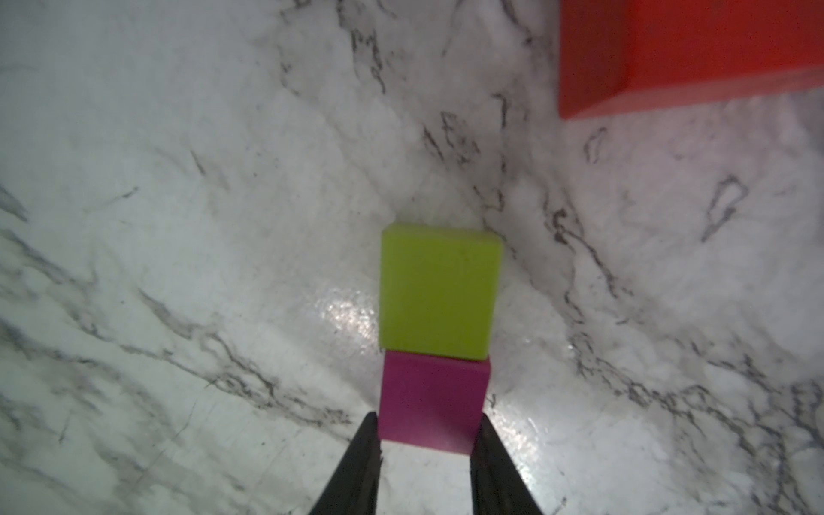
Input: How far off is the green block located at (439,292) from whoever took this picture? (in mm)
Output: 74 mm
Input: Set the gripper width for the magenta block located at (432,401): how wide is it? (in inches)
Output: 1.1 in
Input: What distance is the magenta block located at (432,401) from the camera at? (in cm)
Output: 8.2 cm
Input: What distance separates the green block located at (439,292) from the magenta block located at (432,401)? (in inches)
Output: 1.2 in
